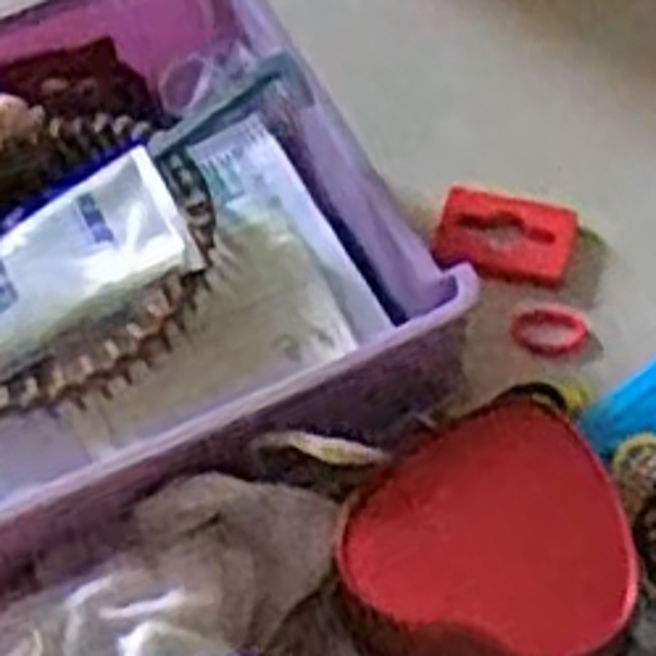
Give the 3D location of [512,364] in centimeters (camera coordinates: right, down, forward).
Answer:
(6.6, 1.3, 59.0)

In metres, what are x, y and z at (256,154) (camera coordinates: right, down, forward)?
(-0.024, -0.059, 0.561)

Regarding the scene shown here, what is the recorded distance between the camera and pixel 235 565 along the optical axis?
50.2cm

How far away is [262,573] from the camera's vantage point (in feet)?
1.644

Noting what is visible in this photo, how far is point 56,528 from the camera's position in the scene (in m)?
0.503

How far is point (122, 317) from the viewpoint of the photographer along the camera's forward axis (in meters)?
0.525

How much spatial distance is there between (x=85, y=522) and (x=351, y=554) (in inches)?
3.28

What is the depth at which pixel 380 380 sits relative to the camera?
573mm

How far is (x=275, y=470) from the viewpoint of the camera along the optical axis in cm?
50.9

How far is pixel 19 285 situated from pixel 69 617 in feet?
0.351

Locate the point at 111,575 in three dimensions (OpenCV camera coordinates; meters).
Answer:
(-0.065, 0.075, 0.494)

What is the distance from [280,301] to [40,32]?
0.502 ft

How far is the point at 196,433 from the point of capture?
51.2 cm

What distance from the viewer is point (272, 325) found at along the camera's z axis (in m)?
0.543

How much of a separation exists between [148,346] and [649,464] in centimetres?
16.8

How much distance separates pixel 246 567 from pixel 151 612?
33mm

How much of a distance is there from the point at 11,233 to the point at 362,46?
0.964 ft

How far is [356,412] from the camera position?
0.570 meters
